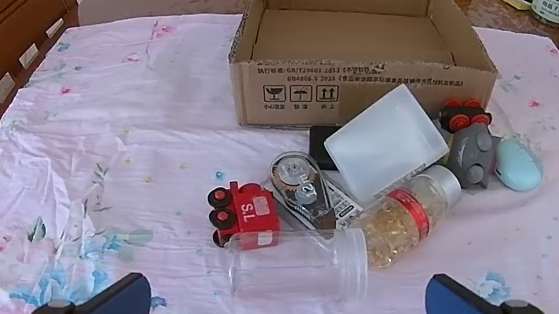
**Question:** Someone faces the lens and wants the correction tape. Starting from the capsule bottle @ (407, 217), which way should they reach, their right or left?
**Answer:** right

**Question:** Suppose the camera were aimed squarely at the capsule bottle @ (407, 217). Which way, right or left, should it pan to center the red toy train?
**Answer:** left

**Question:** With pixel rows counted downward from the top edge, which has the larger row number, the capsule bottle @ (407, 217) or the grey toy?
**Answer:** the capsule bottle

